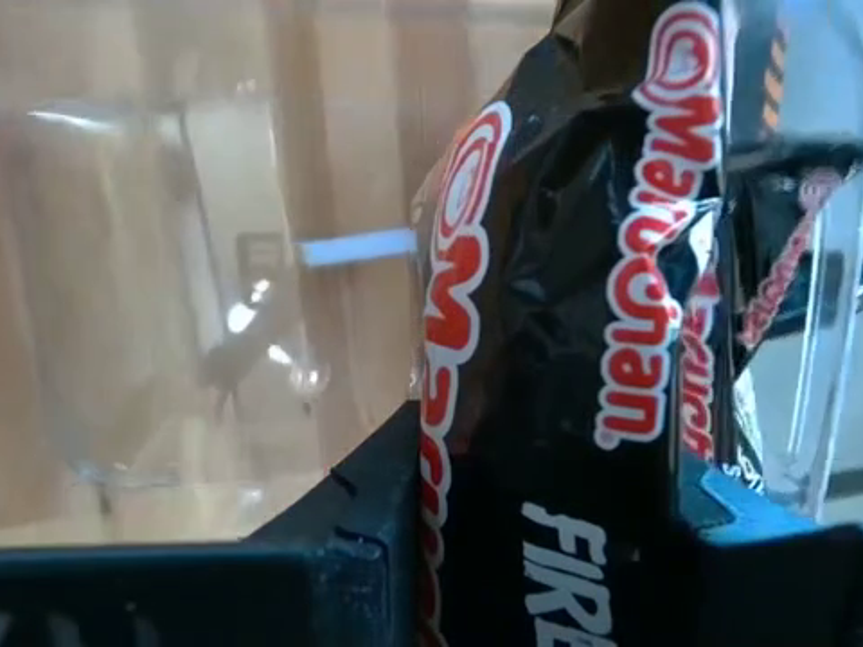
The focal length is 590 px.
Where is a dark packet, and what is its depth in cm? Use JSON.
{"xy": [572, 196], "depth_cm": 6.3}
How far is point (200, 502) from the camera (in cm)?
23.8
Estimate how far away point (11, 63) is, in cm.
19.4
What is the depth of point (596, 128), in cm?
6.2
